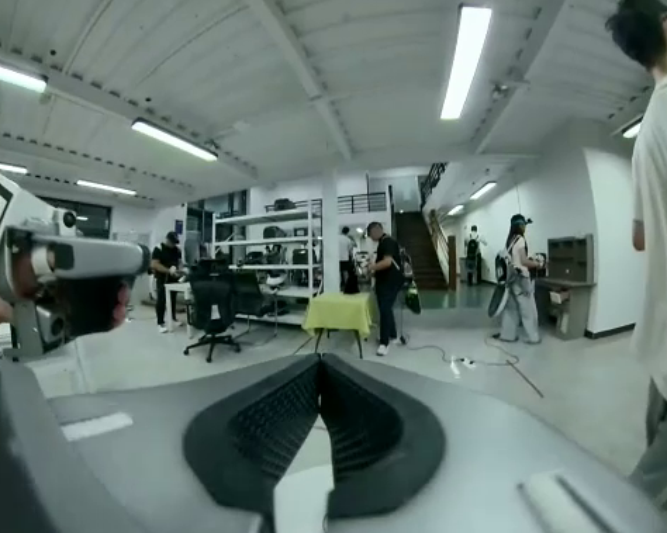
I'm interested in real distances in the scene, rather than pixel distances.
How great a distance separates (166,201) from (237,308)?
16.832 feet

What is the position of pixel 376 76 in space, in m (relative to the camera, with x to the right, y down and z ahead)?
(0.490, -2.065, 1.826)

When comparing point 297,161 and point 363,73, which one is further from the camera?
point 297,161

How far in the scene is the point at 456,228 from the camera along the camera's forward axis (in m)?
5.774

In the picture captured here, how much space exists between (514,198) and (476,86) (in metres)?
3.187

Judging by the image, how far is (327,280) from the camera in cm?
399.4

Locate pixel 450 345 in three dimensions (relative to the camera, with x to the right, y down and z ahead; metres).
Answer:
(1.608, 1.085, 2.650)

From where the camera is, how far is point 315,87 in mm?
1795

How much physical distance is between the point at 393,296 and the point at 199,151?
334.6 cm

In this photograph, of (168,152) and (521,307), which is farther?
(168,152)

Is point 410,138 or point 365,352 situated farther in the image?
point 410,138

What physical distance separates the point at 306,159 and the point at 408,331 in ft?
12.134

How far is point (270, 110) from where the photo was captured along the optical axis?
2341 mm

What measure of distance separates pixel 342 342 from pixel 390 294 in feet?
3.340

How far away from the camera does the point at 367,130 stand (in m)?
2.914

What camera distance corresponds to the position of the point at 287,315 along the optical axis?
3810mm

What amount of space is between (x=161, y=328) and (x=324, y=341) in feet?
9.671

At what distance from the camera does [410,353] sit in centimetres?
253.5

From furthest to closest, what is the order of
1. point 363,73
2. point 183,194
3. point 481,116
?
1. point 183,194
2. point 481,116
3. point 363,73

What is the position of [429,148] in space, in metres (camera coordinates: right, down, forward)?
(1.740, -2.093, 3.329)

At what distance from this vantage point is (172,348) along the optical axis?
2.486 m

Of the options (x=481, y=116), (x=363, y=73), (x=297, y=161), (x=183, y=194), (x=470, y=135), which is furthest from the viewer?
(x=183, y=194)

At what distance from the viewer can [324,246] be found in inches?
156.75
